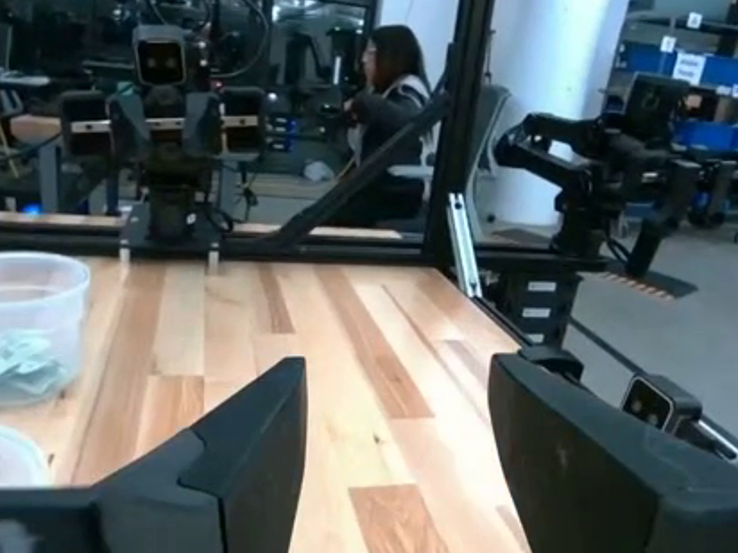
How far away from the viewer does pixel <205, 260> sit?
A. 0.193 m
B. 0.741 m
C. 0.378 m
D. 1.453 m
B

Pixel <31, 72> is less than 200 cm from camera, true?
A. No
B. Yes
A

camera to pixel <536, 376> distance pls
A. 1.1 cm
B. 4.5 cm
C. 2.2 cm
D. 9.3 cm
D

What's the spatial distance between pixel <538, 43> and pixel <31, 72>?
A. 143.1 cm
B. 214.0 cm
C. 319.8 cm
C

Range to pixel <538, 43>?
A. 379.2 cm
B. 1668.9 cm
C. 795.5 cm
A

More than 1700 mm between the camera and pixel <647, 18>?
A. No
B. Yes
B

